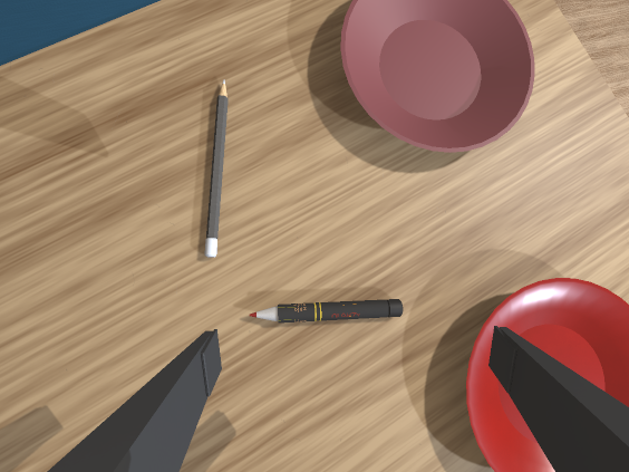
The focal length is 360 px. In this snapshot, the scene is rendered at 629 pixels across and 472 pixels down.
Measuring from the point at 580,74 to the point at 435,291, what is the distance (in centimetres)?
21.6

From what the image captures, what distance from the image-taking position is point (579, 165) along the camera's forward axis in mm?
275

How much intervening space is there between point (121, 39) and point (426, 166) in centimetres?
22.7

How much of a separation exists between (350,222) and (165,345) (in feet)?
0.468

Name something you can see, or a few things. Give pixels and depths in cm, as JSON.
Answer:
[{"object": "plate", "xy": [581, 344], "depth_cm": 24.9}, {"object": "pencil", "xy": [216, 173], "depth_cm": 24.0}, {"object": "marker", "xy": [331, 310], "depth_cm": 22.8}]

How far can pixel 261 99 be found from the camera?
0.846 feet

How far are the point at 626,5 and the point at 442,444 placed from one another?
1.929 meters

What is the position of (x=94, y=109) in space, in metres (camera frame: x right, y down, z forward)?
(-0.143, -0.082, 0.246)

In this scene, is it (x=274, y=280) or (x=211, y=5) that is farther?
(x=211, y=5)

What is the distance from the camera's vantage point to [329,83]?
265mm

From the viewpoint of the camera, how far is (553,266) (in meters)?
0.260

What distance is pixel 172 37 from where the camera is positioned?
0.848ft

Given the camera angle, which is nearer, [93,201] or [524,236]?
[93,201]

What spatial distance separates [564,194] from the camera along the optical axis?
27.0 centimetres

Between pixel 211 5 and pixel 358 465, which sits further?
pixel 211 5

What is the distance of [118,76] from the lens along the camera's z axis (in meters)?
0.251

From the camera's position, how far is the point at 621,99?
1.330 meters

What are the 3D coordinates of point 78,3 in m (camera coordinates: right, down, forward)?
(-0.159, -0.157, 0.259)
